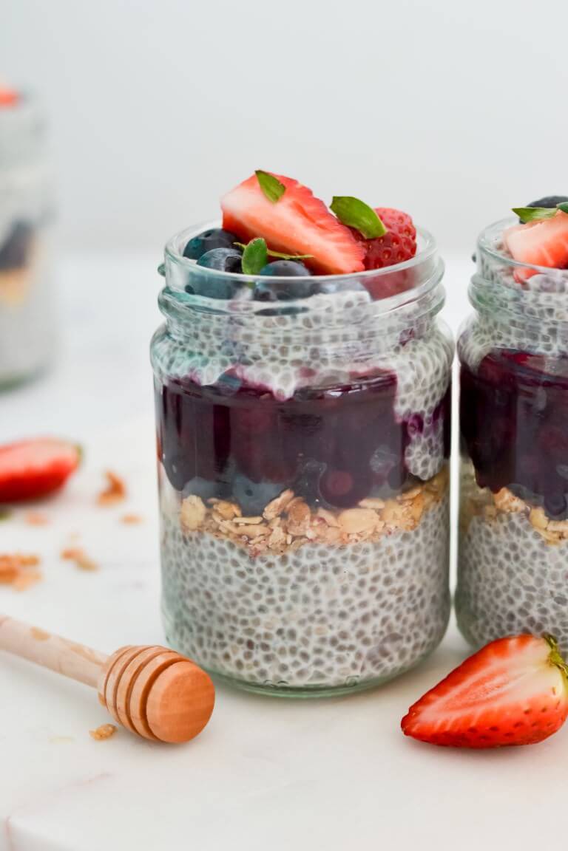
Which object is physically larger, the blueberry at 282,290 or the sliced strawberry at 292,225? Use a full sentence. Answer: Between the sliced strawberry at 292,225 and the blueberry at 282,290, the one that would be longer end to end is the sliced strawberry.
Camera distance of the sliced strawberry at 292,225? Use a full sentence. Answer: From where the picture was taken, the sliced strawberry at 292,225 is about 45.9 cm away.
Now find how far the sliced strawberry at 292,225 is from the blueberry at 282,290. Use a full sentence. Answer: Going straight from the blueberry at 282,290 to the sliced strawberry at 292,225 covers 2.2 cm.
